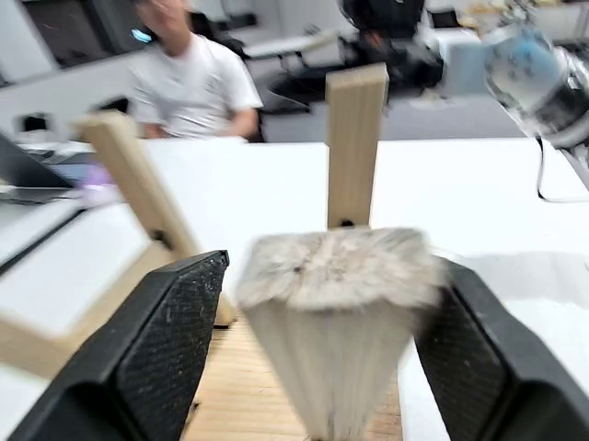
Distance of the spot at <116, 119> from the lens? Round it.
7 inches
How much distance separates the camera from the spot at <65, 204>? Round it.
26 inches
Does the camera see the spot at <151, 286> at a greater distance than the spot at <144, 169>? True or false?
false
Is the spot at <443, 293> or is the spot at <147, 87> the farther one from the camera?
the spot at <147, 87>
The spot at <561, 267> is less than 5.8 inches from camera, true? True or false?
false
